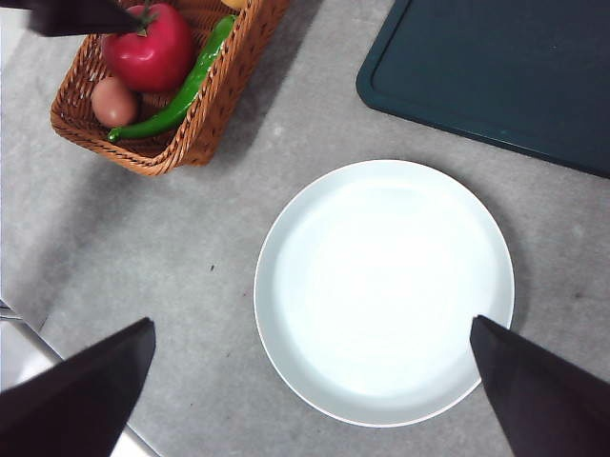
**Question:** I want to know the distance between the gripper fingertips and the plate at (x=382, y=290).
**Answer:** 19.5 cm

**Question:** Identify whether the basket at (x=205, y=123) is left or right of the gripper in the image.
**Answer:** Left

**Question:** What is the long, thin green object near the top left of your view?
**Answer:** A green chili pepper

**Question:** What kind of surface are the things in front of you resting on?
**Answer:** They are resting on a mottled grey surface that looks like concrete or stone.

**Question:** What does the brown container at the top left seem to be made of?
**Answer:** Woven wicker

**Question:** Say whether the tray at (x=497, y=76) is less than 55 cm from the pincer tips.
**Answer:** Yes

